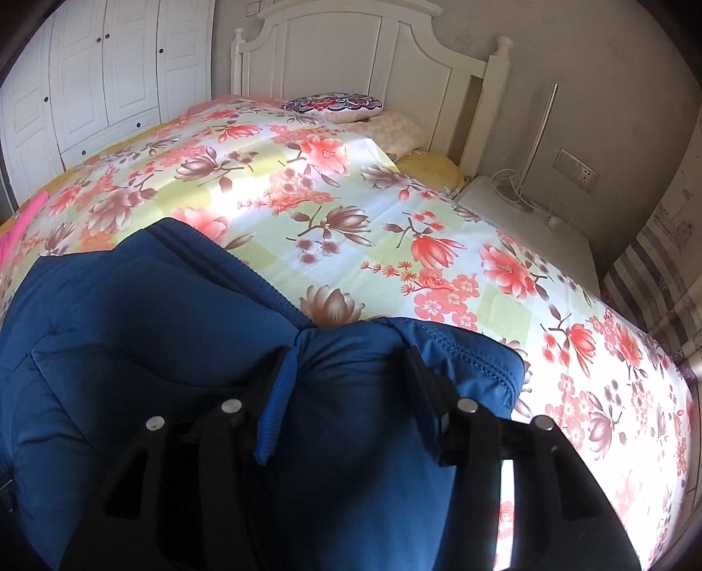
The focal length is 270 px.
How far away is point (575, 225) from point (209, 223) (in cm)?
113.2

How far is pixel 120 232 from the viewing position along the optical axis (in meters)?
0.194

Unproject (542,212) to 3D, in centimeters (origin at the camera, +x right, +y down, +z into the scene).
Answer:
(67.4, -26.3, 74.8)

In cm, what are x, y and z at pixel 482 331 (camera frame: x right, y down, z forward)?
(11.4, 3.7, 21.2)

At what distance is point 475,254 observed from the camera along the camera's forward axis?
28.1 cm

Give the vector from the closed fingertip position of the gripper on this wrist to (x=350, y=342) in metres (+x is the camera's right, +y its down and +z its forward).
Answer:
(-0.001, -0.009, 0.004)

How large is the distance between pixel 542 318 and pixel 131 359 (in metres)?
0.340

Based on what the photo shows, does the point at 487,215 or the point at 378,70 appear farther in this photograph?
the point at 378,70

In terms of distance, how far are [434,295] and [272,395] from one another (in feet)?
0.601

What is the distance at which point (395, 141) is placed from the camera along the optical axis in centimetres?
78.7

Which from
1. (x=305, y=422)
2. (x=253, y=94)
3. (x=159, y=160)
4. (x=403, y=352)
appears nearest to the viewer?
(x=305, y=422)

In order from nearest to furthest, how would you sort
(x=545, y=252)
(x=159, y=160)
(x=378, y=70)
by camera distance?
1. (x=159, y=160)
2. (x=545, y=252)
3. (x=378, y=70)

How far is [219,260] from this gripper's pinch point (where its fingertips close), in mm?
102

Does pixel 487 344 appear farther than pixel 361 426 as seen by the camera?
Yes

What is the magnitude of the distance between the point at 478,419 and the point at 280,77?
159.4 centimetres

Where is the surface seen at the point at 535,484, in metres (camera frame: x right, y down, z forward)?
(0.047, 0.050, 0.043)

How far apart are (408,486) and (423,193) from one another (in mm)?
357

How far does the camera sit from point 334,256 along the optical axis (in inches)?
9.87

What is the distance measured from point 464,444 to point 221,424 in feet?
0.227

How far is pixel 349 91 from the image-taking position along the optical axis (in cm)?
96.1

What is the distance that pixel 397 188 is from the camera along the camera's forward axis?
1.164 feet

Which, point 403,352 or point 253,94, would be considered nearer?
point 403,352

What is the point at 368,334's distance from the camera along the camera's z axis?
5.41 inches

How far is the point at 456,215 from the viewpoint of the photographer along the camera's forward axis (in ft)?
1.088

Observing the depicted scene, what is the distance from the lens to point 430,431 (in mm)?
78

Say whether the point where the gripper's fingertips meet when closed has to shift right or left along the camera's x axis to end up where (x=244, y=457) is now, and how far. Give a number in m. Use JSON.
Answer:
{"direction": "left", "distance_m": 0.029}

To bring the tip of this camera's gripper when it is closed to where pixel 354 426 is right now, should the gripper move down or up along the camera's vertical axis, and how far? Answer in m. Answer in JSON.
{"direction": "down", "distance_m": 0.022}
